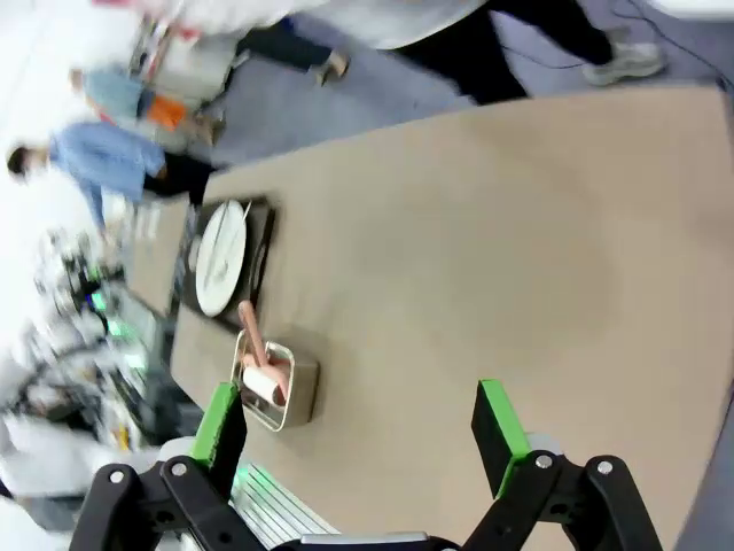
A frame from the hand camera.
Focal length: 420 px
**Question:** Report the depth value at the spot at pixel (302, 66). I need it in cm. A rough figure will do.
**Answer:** Depth: 221 cm.

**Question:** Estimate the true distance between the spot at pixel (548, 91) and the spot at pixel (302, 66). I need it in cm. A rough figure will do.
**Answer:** Somewhere around 154 cm.

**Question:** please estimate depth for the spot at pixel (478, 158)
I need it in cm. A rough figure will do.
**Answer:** 46 cm, roughly.

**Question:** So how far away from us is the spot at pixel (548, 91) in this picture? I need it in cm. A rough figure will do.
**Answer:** I'd say 123 cm.

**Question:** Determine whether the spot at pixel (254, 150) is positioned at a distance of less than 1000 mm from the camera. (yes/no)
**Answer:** No.

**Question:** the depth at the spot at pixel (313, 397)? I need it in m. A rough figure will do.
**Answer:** Roughly 0.61 m.

